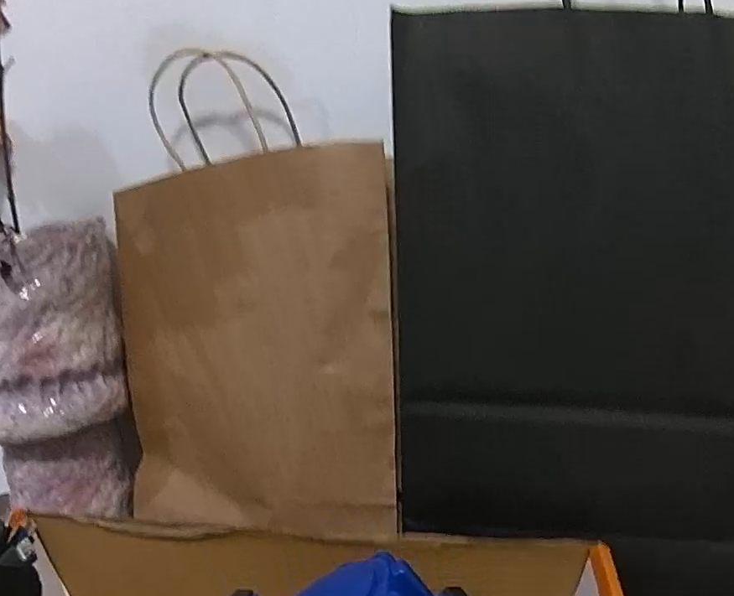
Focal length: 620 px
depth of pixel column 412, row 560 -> About 27.6 cm
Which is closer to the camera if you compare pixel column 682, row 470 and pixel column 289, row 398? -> Pixel column 682, row 470
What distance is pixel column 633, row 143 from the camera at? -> About 26.4 cm
